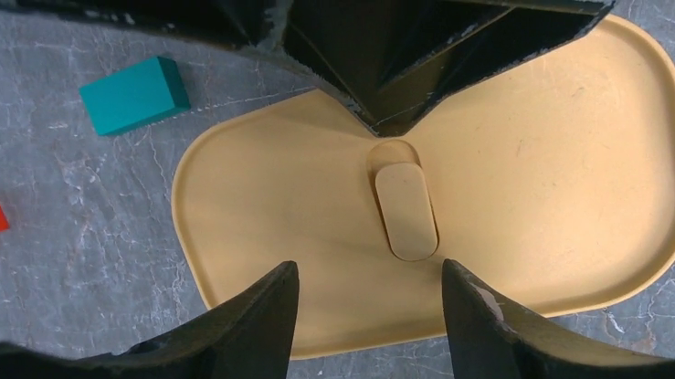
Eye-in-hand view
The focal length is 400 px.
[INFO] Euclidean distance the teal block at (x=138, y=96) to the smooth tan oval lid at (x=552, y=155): 0.190 metres
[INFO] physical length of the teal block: 0.051 metres
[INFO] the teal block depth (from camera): 0.193 metres
